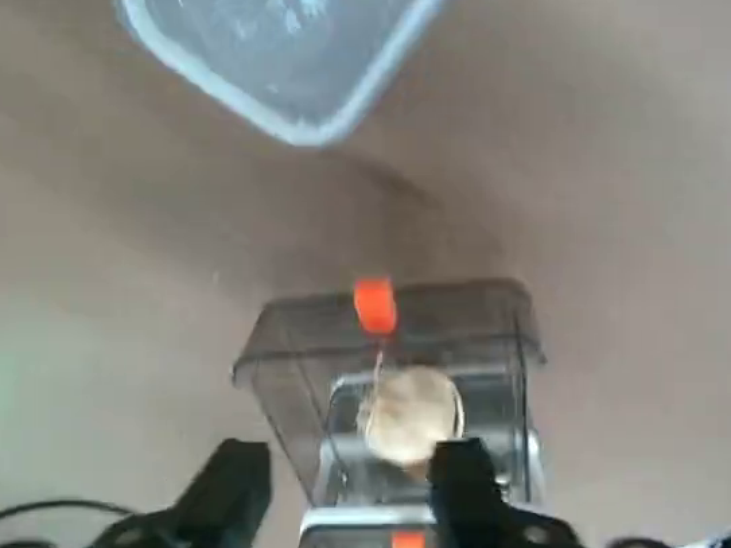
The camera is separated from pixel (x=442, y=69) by 9.0 inches.
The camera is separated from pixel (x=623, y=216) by 10.1 inches.
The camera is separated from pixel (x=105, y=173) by 11.1 inches.
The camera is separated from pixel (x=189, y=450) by 17.0 inches.
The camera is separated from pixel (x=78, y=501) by 20.0 inches.
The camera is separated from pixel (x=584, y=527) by 16.8 inches.
